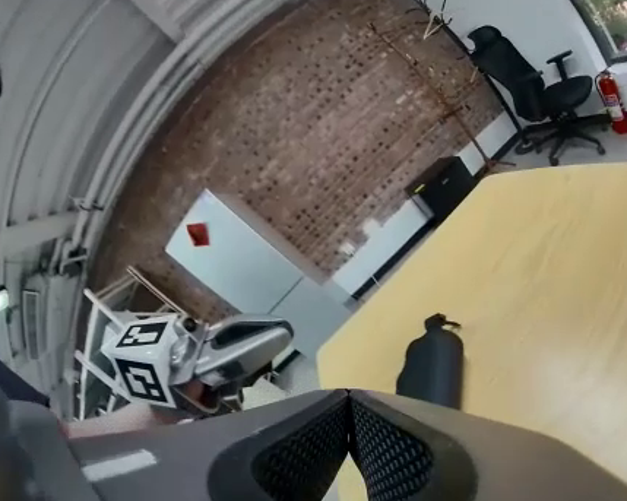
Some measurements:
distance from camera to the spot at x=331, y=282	1.9 m.
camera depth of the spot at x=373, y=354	0.3 m.
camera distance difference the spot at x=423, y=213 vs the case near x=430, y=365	1.8 m.
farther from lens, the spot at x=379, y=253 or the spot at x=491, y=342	The spot at x=379, y=253.
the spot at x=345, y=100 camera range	1.8 m.
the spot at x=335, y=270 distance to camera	2.1 m.
